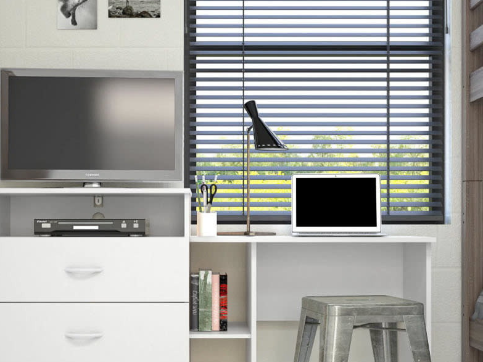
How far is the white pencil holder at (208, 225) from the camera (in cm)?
259.8
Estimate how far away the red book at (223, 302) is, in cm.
261.5
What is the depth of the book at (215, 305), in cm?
259.8
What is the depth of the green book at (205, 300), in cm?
258.8
